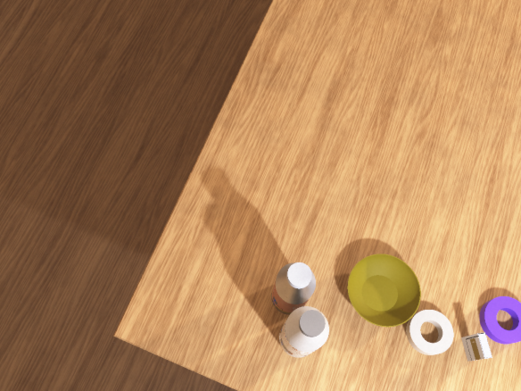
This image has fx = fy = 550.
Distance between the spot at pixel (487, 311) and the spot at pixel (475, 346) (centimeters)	6.4 centimeters
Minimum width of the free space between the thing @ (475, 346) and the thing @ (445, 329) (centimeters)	1.8 centimeters
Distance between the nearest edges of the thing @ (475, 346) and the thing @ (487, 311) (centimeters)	2.5 centimeters
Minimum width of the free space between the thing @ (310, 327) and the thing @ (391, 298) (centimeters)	6.0 centimeters
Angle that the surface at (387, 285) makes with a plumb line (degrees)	89°
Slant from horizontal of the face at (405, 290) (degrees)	39°
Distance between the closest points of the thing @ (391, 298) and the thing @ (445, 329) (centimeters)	0.8 centimeters
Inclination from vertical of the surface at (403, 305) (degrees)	50°
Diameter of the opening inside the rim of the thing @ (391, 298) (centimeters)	10.3 centimeters
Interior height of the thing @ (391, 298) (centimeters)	2.7 centimeters
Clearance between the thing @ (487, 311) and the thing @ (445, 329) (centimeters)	4.9 centimeters
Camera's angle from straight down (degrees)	20°
